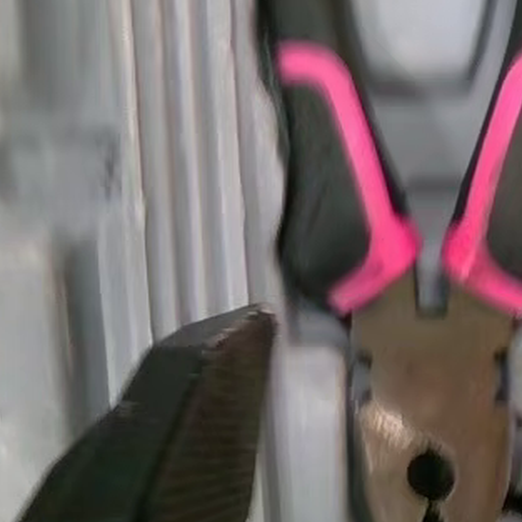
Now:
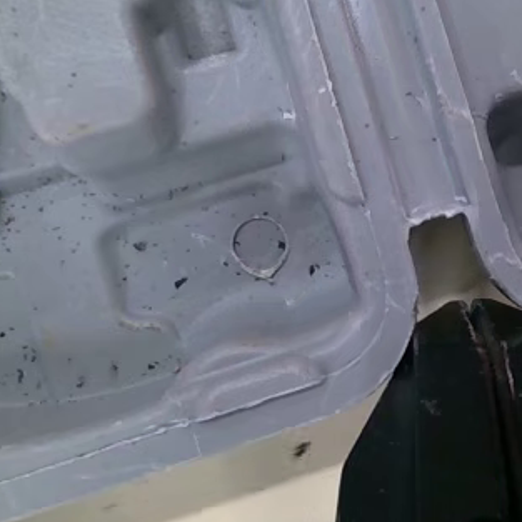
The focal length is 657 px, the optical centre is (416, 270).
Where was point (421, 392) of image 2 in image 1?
out of view
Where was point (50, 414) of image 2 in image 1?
out of view
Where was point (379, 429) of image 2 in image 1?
on the gripper
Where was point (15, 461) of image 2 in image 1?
out of view
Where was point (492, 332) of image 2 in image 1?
out of view
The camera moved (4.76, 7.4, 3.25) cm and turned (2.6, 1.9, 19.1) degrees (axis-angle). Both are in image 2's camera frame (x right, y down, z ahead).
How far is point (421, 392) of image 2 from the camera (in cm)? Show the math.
In image 1: out of view, so can't triangulate
Estimated depth ~ 7.2 cm
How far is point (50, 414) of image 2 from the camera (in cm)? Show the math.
In image 1: out of view, so can't triangulate
Estimated depth ~ 9.4 cm
